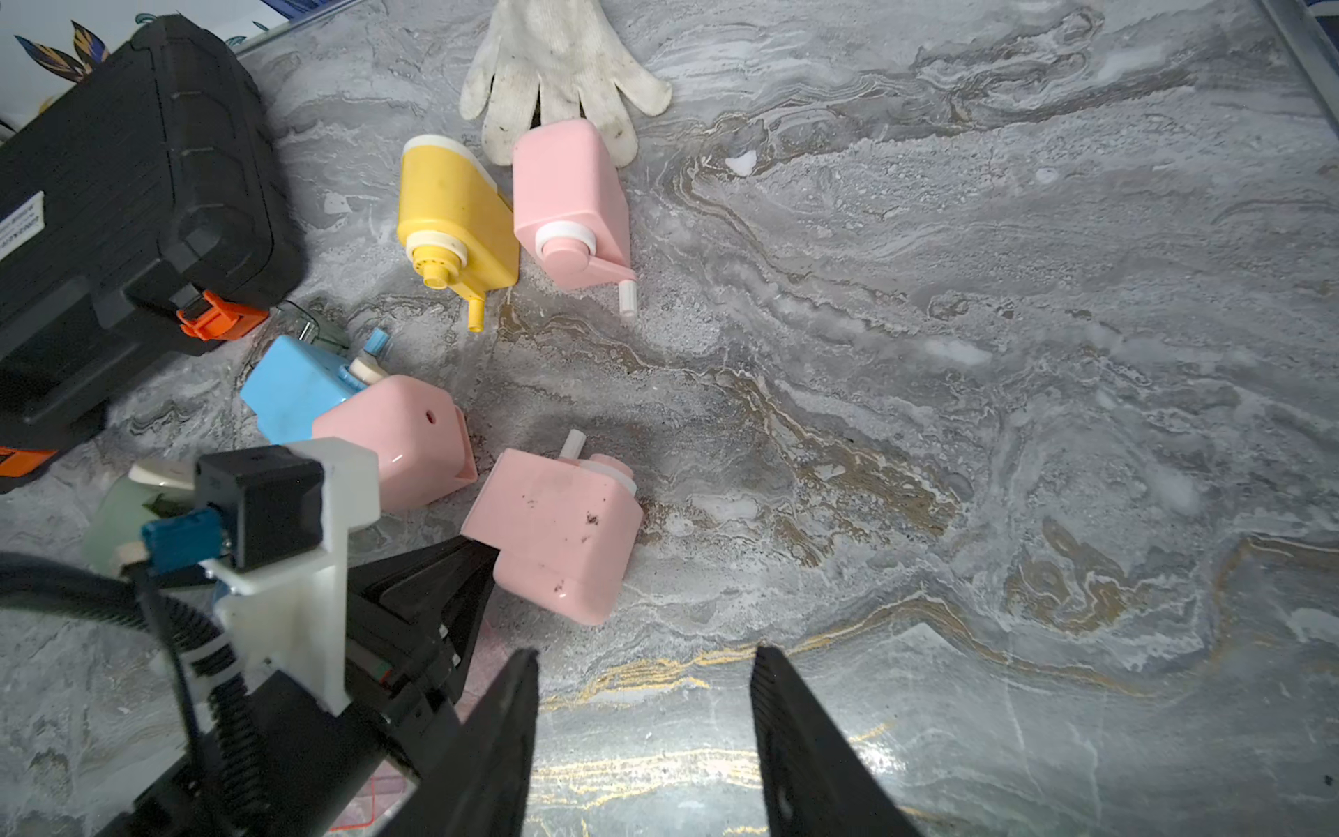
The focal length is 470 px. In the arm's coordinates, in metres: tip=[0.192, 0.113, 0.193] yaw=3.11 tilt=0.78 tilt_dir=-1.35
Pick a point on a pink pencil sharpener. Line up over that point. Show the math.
Pink pencil sharpener: pixel (555, 513)
Spot straight below the gripper: (730, 602)
Gap right in the picture: about -0.083 m
Gap up in the picture: about 0.043 m
Picture right, in the arm's axes = (cos(yaw), sin(yaw)) = (cos(3.11), sin(3.11)) = (-1.000, 0.032)
Picture up, in the arm's axes = (-sin(yaw), cos(yaw)) = (-0.032, -1.000)
Move = gap right * picture right + gap up * picture up = -0.083 * (-1.000, 0.032) + 0.043 * (-0.032, -1.000) = (0.082, -0.046) m
Target = tip + move = (0.192, 0.113) + (0.082, -0.046) = (0.274, 0.067) m
Distance to move = sqrt(0.082^2 + (-0.046)^2) = 0.094 m
Lined up already (within 0.02 m)? 0.094 >= 0.02, so no
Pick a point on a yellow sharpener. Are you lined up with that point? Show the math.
Yellow sharpener: pixel (462, 248)
Spot straight below the gripper: (730, 602)
Gap right in the picture: about -0.152 m
Gap up in the picture: about 0.195 m
Picture right, in the arm's axes = (cos(yaw), sin(yaw)) = (cos(3.11), sin(3.11)) = (-1.000, 0.032)
Picture up, in the arm's axes = (-sin(yaw), cos(yaw)) = (-0.032, -1.000)
Move = gap right * picture right + gap up * picture up = -0.152 * (-1.000, 0.032) + 0.195 * (-0.032, -1.000) = (0.146, -0.200) m
Target = tip + move = (0.192, 0.113) + (0.146, -0.200) = (0.338, -0.087) m
Distance to move = sqrt(0.146^2 + (-0.200)^2) = 0.248 m
Lined up (within 0.02 m)? 0.248 >= 0.02, so no
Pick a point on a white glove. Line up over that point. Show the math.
White glove: pixel (551, 50)
Spot straight below the gripper: (730, 602)
Gap right in the picture: about -0.116 m
Gap up in the picture: about 0.370 m
Picture right, in the arm's axes = (cos(yaw), sin(yaw)) = (cos(3.11), sin(3.11)) = (-1.000, 0.032)
Picture up, in the arm's axes = (-sin(yaw), cos(yaw)) = (-0.032, -1.000)
Move = gap right * picture right + gap up * picture up = -0.116 * (-1.000, 0.032) + 0.370 * (-0.032, -1.000) = (0.104, -0.374) m
Target = tip + move = (0.192, 0.113) + (0.104, -0.374) = (0.296, -0.261) m
Distance to move = sqrt(0.104^2 + (-0.374)^2) = 0.388 m
Lined up already (within 0.02 m)? 0.388 >= 0.02, so no
